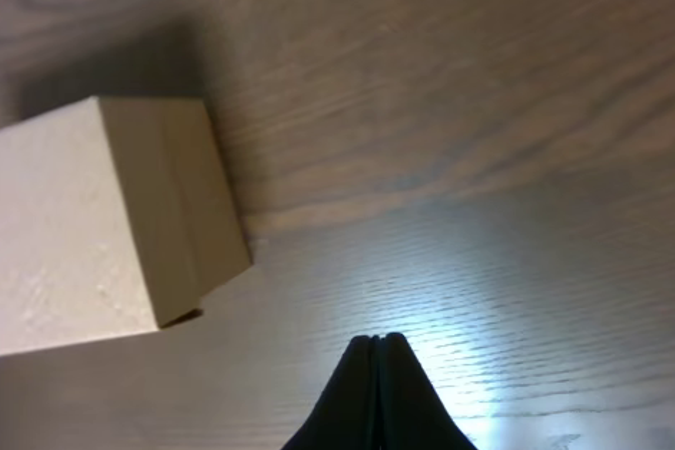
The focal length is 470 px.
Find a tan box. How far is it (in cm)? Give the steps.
Location: (85, 234)
Opposite edges: (56, 111), (93, 340)
Apparent span = √((93 - 56)² + (340 - 111)²) = 232 px
Actual span ≈ 13.6 cm
Depth = focal length · actual span / apparent span = 470 · 13.6 / 232 = 27.6 cm
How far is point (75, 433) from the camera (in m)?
0.447
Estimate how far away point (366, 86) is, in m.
0.314
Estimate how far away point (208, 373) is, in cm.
39.1
